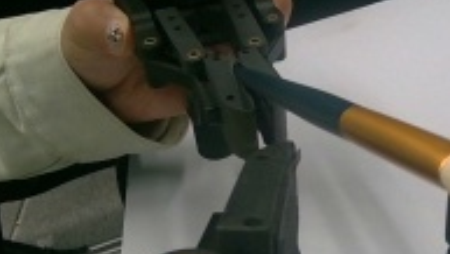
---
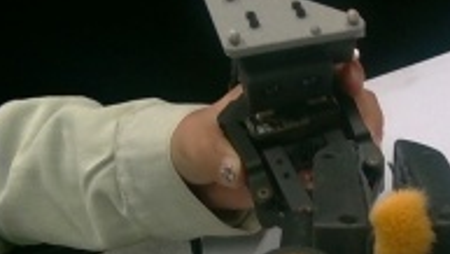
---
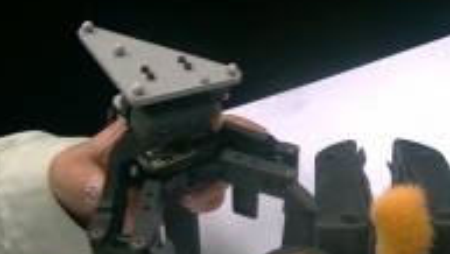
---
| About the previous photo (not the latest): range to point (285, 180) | 23.0 centimetres |
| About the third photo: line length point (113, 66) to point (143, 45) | 2.4 centimetres |
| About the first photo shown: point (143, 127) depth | 34.0 centimetres |
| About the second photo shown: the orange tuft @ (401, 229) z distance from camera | 7.2 centimetres |
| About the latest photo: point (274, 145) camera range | 32.2 centimetres |
